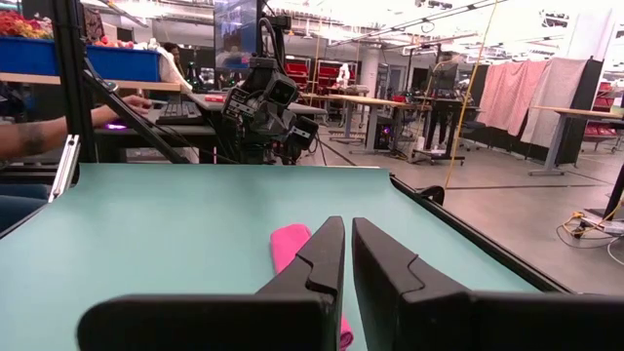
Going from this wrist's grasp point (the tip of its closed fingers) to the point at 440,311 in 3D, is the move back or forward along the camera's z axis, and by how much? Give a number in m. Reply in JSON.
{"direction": "back", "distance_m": 0.066}

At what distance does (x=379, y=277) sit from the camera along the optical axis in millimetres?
70

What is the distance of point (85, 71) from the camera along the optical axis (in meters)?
0.653

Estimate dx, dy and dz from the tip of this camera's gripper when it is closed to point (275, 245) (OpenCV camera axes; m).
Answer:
(-0.066, 0.076, 0.325)

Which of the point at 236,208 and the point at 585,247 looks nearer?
the point at 236,208

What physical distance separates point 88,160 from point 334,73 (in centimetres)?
483.8

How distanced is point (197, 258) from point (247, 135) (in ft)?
1.312

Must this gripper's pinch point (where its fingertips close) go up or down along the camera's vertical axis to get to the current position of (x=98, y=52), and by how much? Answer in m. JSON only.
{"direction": "up", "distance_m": 0.803}

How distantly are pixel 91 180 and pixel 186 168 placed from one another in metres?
0.197

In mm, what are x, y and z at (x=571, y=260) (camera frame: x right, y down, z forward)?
(1741, 576, 2129)

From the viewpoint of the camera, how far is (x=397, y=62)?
5.437 meters

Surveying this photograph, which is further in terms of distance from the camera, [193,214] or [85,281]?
[193,214]

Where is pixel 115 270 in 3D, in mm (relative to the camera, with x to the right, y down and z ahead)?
(-242, 114, 378)

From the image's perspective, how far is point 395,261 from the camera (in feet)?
0.234

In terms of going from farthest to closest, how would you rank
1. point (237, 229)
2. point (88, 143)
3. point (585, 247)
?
point (585, 247) → point (88, 143) → point (237, 229)

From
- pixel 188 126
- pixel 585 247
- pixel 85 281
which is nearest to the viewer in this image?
pixel 85 281

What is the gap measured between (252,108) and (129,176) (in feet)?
1.049

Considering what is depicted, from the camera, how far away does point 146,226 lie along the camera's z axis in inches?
19.02

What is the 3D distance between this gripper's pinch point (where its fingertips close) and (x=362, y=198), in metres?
0.591

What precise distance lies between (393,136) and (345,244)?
4.838 metres

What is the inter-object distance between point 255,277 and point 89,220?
11.55 inches

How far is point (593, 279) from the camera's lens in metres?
1.944

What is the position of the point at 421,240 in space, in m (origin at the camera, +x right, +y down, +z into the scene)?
(0.178, 0.108, 0.531)

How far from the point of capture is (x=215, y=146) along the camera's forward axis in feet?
3.510

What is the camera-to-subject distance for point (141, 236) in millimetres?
458

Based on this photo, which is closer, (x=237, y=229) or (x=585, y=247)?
(x=237, y=229)

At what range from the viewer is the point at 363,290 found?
84 millimetres
